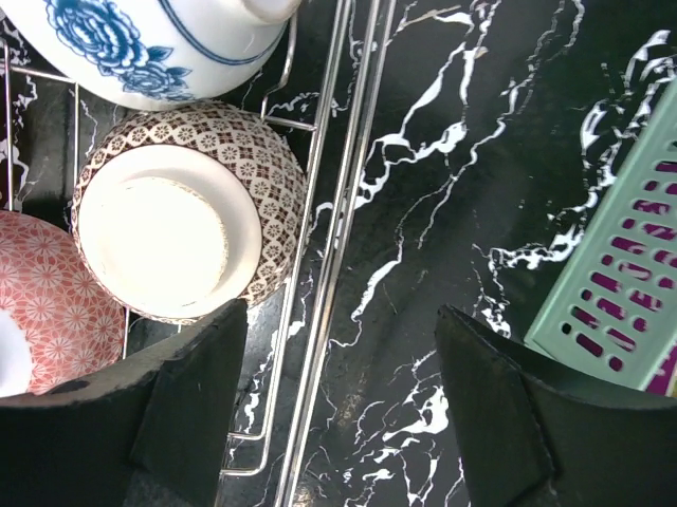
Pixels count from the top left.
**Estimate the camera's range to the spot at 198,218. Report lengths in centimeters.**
Roughly 16.0 cm.

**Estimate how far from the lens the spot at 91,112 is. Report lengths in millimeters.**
226 mm from the camera.

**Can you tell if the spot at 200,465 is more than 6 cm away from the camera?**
yes

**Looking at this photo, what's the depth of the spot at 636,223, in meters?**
The depth is 0.240 m.

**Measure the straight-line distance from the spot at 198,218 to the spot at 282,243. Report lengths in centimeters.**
Roughly 3.9 cm.

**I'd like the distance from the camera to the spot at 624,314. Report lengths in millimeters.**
About 224 mm.

